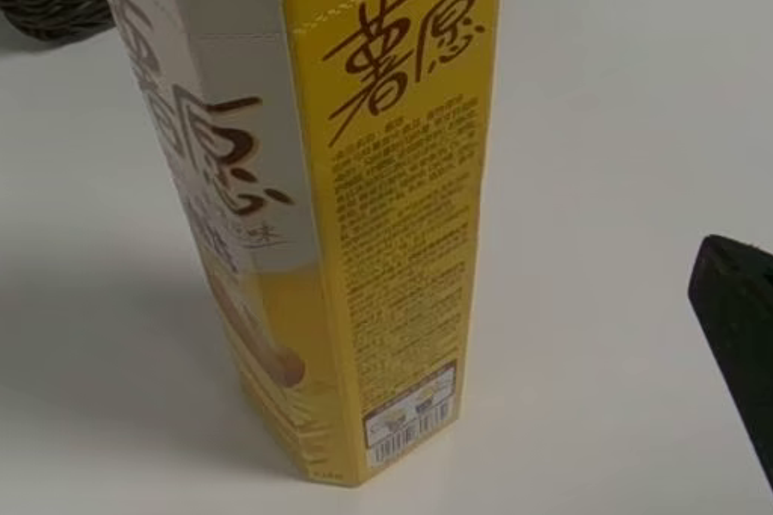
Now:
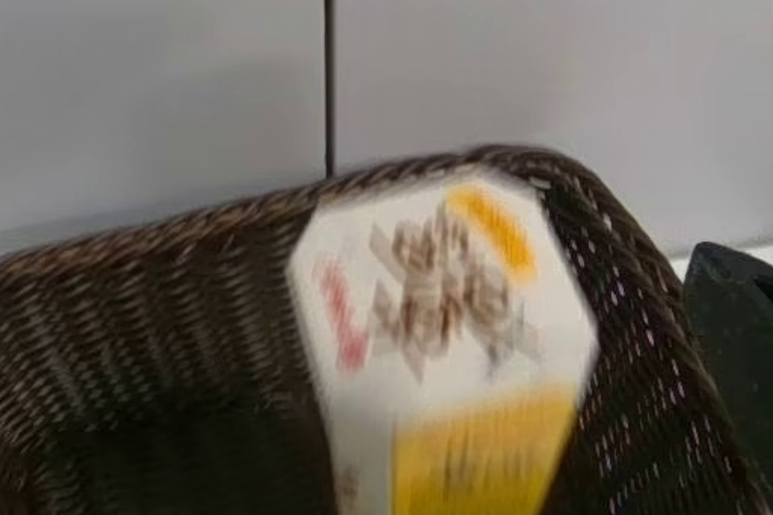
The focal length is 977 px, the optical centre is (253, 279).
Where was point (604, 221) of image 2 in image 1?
out of view
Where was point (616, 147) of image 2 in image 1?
out of view
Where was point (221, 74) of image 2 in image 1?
out of view
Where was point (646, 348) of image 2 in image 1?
out of view
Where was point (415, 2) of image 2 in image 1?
out of view
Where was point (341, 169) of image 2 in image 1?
out of view
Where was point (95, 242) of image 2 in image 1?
out of view
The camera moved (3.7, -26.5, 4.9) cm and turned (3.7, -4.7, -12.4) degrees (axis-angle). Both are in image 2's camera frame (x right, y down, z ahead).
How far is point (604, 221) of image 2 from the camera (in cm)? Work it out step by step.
Same point in image 1: out of view, so can't triangulate
Depth ≈ 41.3 cm
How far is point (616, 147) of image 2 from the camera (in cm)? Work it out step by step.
Same point in image 1: out of view, so can't triangulate
Depth ≈ 44.7 cm
